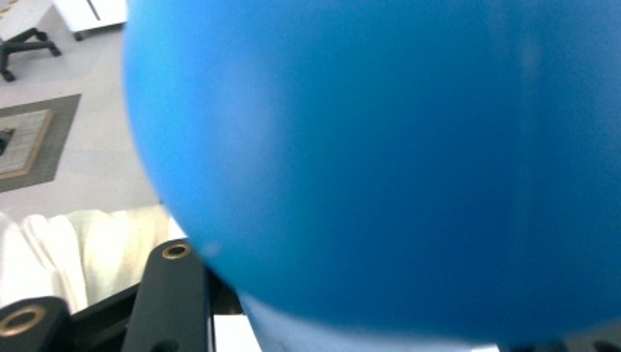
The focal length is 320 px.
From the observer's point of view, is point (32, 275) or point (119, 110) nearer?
point (32, 275)

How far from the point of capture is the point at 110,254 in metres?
0.382

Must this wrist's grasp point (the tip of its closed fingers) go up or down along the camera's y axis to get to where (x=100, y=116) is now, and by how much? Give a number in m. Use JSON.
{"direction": "up", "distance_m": 0.286}

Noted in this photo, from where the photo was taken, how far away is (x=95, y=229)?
1.293 ft

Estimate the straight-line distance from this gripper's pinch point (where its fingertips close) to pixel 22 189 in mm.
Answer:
1708

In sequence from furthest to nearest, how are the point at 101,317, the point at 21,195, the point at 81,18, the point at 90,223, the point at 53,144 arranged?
the point at 81,18, the point at 53,144, the point at 21,195, the point at 90,223, the point at 101,317

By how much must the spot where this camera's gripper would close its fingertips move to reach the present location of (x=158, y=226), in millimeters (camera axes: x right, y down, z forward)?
(-208, 61, 307)

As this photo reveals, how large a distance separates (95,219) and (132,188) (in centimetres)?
88.0

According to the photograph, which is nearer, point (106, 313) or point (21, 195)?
point (106, 313)

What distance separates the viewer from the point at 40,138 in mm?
1509

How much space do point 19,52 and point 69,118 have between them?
41.42 inches

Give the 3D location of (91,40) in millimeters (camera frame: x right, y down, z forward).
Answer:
(-1369, -848, 1981)

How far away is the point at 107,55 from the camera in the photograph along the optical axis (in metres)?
1.832

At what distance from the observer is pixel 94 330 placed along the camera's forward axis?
0.217 feet

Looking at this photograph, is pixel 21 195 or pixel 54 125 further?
pixel 54 125

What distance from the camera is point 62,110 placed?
1598 millimetres

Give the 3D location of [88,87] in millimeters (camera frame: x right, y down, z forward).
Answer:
(-1166, -466, 1666)

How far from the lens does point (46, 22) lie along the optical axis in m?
2.268

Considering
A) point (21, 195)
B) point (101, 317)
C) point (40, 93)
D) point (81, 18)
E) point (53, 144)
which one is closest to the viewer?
point (101, 317)

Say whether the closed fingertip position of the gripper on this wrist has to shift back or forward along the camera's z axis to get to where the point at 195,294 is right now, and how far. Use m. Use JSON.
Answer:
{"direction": "back", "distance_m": 0.047}

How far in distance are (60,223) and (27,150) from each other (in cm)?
148.6

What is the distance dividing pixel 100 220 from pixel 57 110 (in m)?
1.620

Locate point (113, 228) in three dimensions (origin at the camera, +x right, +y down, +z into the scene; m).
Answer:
(-0.248, 0.066, 0.400)

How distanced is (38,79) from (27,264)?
206.9 centimetres

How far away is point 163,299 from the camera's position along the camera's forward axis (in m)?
0.063

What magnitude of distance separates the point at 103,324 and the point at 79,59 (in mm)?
2343

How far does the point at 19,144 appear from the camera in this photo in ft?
4.984
